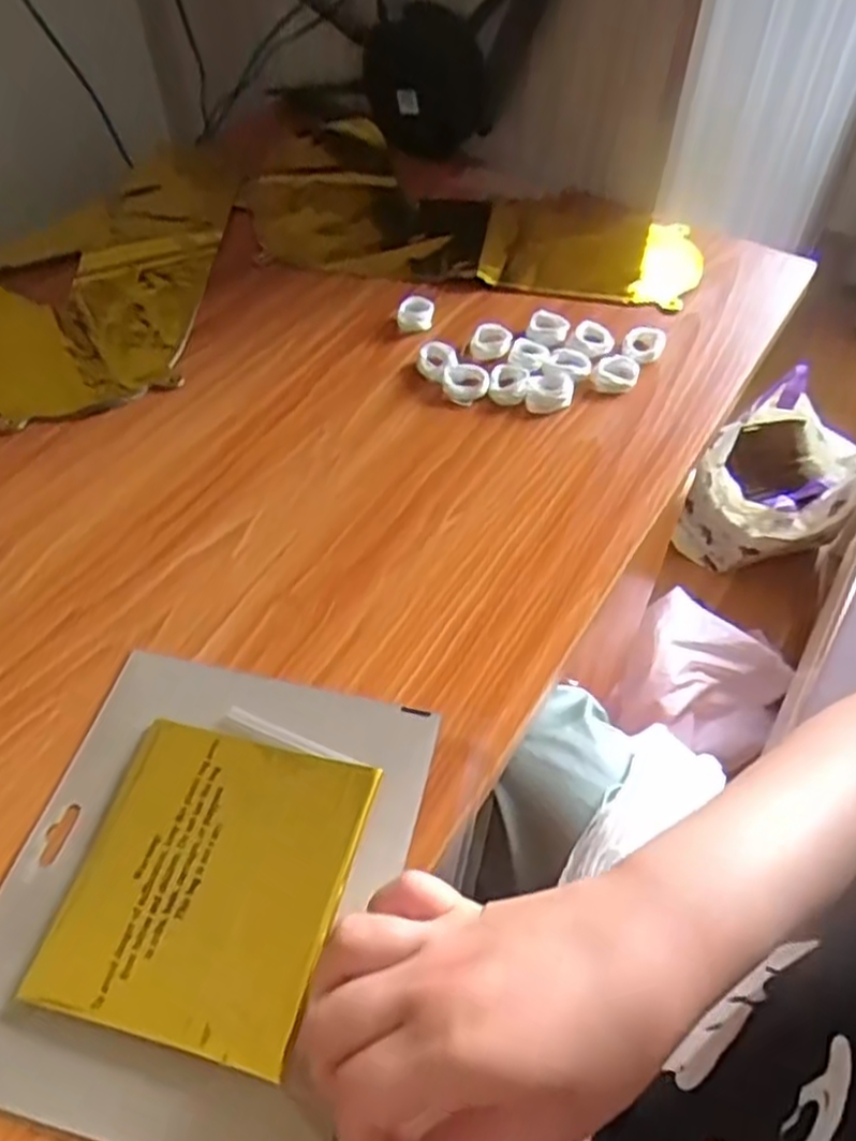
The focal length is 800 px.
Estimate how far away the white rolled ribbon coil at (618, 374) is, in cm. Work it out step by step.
Edges: (590, 374), (639, 374)
Physical size ≈ 3.2 cm
Size in pixels = 639 - 590 = 49 px
Depth = focal length × physical size / size in pixels = 800 × 3.2 / 49 = 52.2 cm
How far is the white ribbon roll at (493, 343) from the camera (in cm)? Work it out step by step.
Edges: (469, 342), (512, 342)
Physical size ≈ 3.0 cm
Size in pixels = 512 - 469 = 43 px
Depth = focal length × physical size / size in pixels = 800 × 3.0 / 43 = 55.8 cm
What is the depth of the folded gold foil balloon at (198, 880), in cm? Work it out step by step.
Edges: (249, 738), (150, 1042)
Physical size ≈ 13.4 cm
Size in pixels = √((249 - 150)² + (1042 - 738)²) = 320 px
Depth = focal length × physical size / size in pixels = 800 × 13.4 / 320 = 33.5 cm
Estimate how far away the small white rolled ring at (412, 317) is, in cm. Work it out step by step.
Edges: (395, 314), (433, 314)
Physical size ≈ 2.7 cm
Size in pixels = 433 - 395 = 38 px
Depth = focal length × physical size / size in pixels = 800 × 2.7 / 38 = 56.8 cm
